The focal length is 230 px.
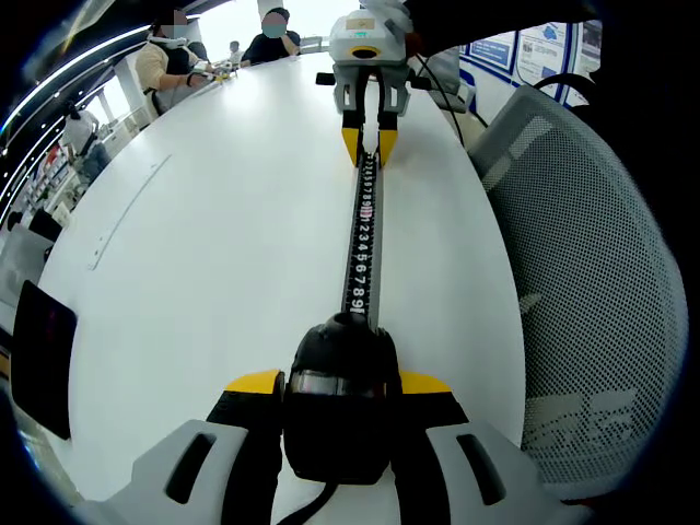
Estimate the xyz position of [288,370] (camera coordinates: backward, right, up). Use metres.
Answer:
(-0.156, -0.043, -0.077)

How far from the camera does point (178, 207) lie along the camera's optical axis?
0.843 ft

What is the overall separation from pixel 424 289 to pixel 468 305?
0.04 meters

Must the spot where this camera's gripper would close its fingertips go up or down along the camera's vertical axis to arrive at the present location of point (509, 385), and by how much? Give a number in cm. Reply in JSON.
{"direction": "down", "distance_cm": 3.8}

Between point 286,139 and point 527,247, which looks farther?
point 286,139

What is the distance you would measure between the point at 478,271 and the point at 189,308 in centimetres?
27.0

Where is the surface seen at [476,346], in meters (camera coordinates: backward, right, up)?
(-0.155, 0.104, -0.063)

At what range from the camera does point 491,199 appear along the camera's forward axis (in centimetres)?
28.2

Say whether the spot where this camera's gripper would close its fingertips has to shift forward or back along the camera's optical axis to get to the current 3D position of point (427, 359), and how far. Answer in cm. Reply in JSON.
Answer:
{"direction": "forward", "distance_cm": 3.7}

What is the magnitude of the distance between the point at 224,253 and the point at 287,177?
0.400 feet

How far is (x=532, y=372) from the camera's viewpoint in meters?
0.16

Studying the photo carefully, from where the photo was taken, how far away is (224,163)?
30.2cm

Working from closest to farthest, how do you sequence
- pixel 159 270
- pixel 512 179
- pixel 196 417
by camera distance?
pixel 196 417, pixel 159 270, pixel 512 179

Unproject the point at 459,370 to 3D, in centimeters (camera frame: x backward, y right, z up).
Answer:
(-14.7, 8.6, -7.8)

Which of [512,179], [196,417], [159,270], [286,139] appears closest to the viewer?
[196,417]

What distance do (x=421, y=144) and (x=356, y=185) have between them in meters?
0.14

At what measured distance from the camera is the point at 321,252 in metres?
0.20

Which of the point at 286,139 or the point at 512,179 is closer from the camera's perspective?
the point at 512,179

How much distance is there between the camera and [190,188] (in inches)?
10.91

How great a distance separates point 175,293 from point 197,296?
32 mm

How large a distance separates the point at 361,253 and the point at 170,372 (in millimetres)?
207

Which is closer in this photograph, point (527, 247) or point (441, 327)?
point (441, 327)

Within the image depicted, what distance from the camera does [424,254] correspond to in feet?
0.66

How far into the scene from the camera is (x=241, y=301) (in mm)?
182

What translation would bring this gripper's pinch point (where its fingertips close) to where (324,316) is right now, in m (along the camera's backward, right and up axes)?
(-0.059, -0.020, 0.020)

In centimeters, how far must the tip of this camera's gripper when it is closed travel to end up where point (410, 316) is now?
7.5

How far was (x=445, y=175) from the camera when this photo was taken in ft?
0.85
